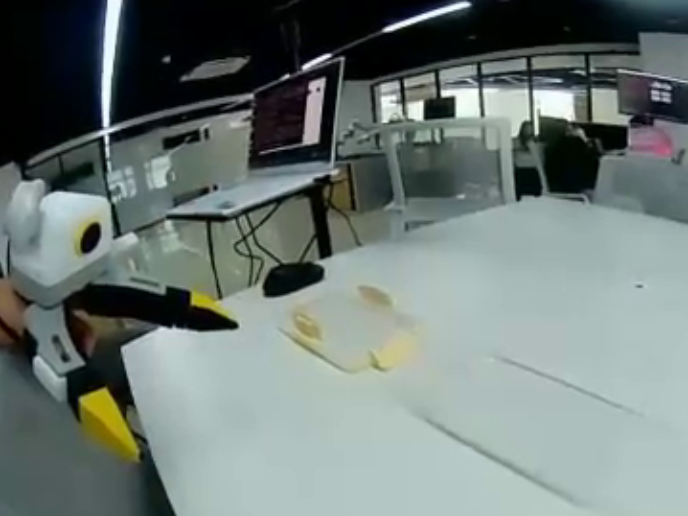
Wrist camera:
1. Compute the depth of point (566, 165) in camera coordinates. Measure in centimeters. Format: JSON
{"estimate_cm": 223.7}
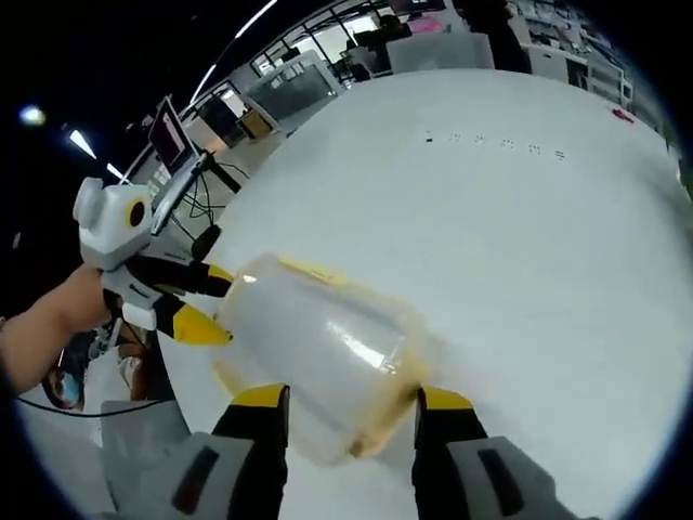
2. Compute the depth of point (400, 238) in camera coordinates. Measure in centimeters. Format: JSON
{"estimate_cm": 23.6}
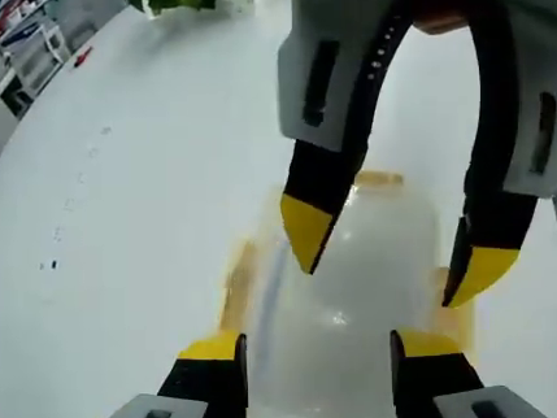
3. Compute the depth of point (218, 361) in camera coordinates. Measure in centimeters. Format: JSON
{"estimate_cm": 8.1}
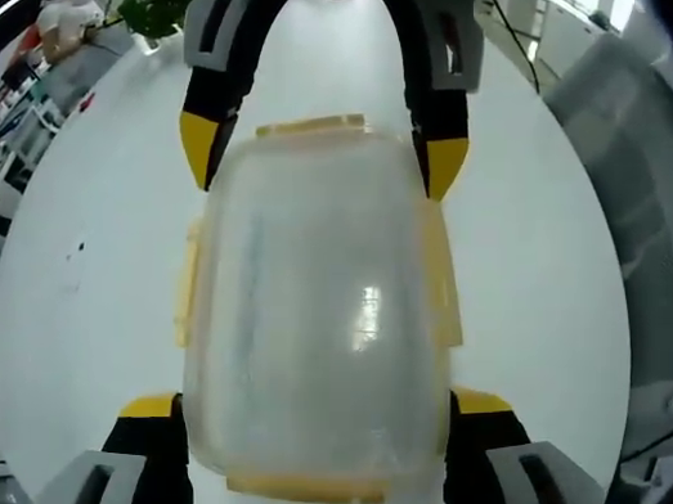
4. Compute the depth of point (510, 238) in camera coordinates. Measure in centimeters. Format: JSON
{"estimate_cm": 18.0}
